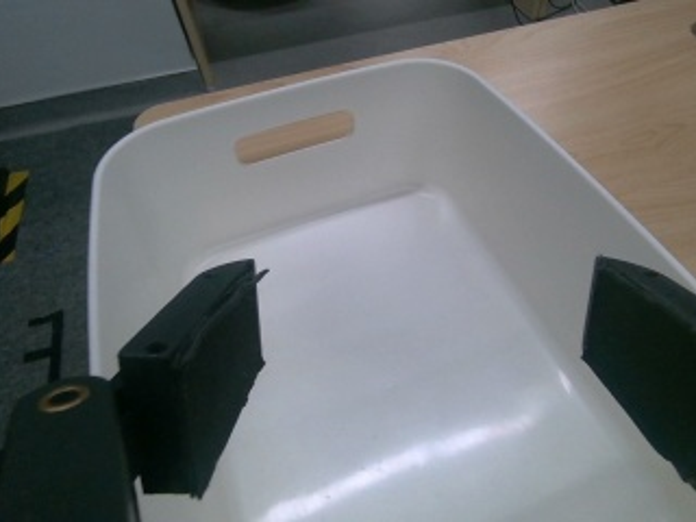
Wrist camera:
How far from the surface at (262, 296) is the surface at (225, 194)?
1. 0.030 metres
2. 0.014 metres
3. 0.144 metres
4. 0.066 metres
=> 4
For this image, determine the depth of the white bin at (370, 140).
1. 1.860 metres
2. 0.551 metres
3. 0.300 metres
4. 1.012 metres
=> 3
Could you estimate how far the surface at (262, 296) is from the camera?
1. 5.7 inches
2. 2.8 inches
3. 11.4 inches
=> 3
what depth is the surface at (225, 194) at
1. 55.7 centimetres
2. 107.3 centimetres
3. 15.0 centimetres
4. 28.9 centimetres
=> 4
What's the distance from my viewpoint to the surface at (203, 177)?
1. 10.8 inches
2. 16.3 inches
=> 1
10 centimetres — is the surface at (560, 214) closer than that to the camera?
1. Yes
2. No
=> 2
